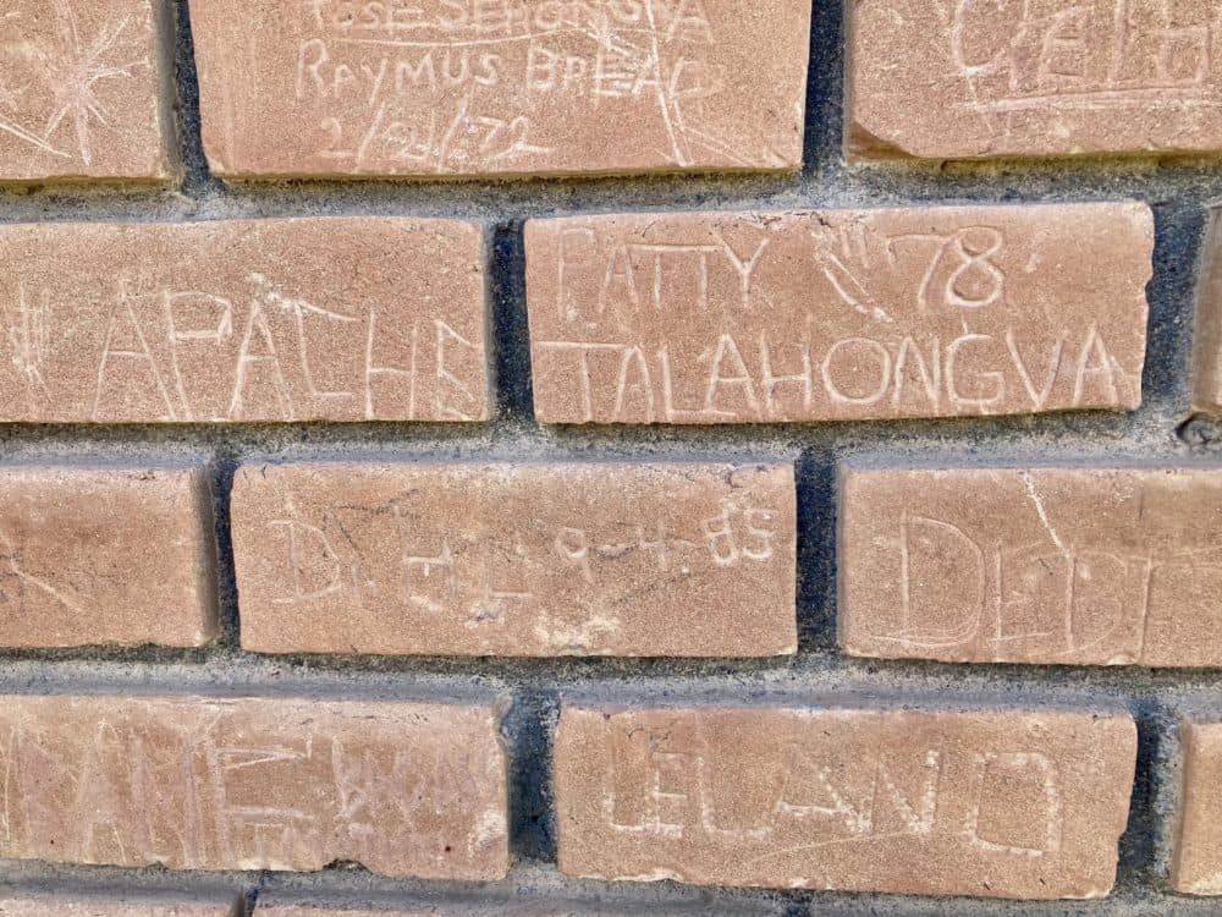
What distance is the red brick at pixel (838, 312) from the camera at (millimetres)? 370
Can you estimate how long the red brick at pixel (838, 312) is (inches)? 8.0
